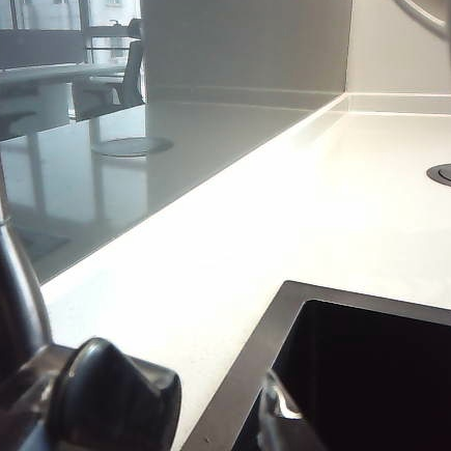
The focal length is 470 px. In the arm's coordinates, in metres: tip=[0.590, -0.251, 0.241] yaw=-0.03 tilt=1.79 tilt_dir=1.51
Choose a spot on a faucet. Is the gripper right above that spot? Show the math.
Faucet: at (23, 377)
Where the gripper would land: below the image
Offset right in the image: about -0.066 m
Offset up in the image: about 0.071 m
Image right, in the arm's axes = (cos(yaw), sin(yaw)) = (cos(-0.03), sin(-0.03)) = (1.000, -0.030)
Image up, in the arm's axes = (-sin(yaw), cos(yaw)) = (0.030, 1.000)
Move = offset right * image right + offset up * image up = -0.066 * (1.000, -0.030) + 0.071 * (0.030, 1.000) = (-0.064, 0.073) m
Target = tip + move = (0.590, -0.251) + (-0.064, 0.073) = (0.526, -0.178) m
Length of the move = sqrt((-0.064)^2 + 0.073^2) = 0.097 m
Lined up (within 0.02 m)? 0.097 >= 0.02, so no
